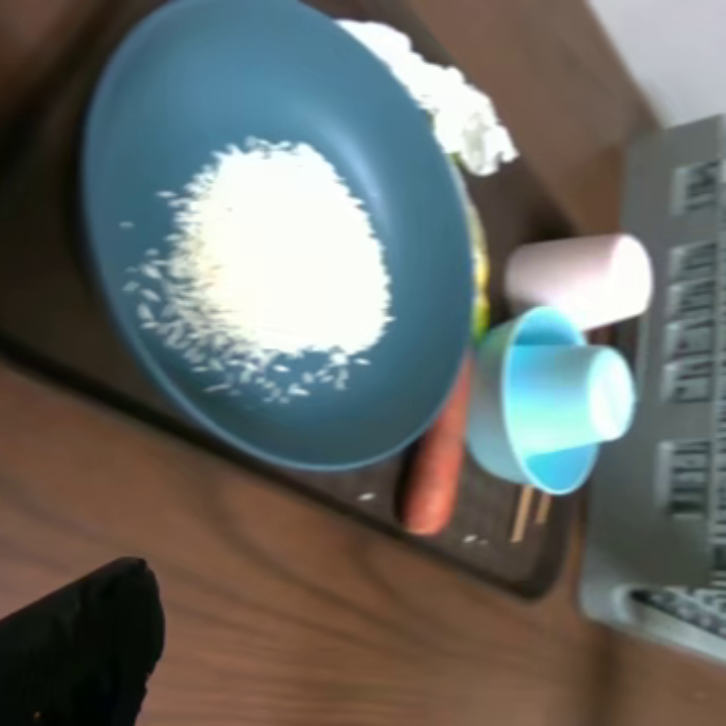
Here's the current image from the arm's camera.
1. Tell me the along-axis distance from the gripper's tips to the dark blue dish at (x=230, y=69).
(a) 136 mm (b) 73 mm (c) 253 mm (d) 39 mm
(c) 253 mm
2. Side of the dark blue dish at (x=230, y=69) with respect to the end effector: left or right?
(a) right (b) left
(b) left
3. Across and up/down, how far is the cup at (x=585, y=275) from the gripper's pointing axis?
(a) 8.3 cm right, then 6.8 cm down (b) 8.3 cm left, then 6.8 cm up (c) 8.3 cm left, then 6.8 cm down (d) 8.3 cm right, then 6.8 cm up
(a) 8.3 cm right, then 6.8 cm down
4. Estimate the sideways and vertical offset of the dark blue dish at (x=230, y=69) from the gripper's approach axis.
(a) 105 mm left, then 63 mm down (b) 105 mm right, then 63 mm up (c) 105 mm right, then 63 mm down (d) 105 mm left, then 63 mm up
(d) 105 mm left, then 63 mm up
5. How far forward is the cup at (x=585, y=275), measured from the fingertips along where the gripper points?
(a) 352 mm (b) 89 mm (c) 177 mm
(a) 352 mm
